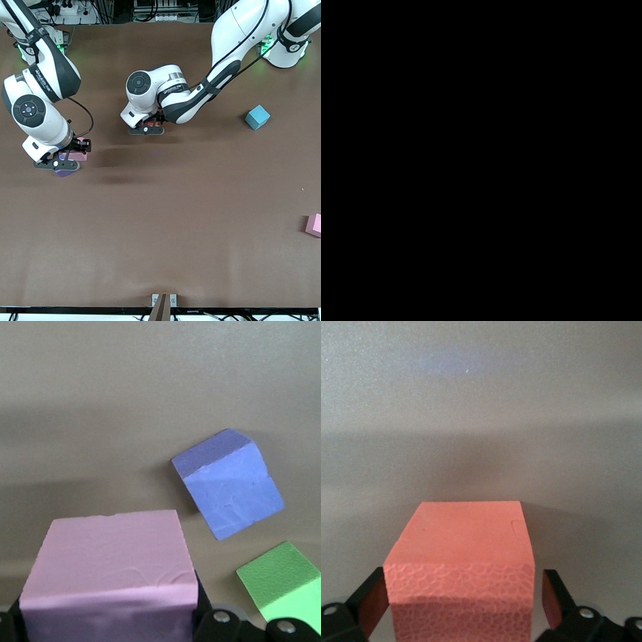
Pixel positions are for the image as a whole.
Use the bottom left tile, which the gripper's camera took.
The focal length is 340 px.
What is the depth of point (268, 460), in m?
0.303
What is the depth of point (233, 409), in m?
0.290
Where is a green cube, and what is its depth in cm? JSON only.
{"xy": [292, 590], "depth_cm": 27.4}
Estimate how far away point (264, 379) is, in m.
0.285
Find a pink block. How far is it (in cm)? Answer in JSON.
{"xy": [108, 566], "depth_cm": 12.4}
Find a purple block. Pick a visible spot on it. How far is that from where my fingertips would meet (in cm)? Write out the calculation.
Where the fingertips would meet: pixel (117, 581), depth ≈ 16.4 cm
Purple block: pixel (228, 483), depth ≈ 24.6 cm
Forward = object depth - fingertip depth = 24.6 - 16.4 = 8.2 cm
Right of the fingertips ≈ 7.6 cm
Down from the fingertips ≈ -4.1 cm
Straight-line distance = sqrt(forward^2 + right^2 + down^2) = sqrt(8.2^2 + 7.6^2 + (-4.1)^2) = 11.9 cm
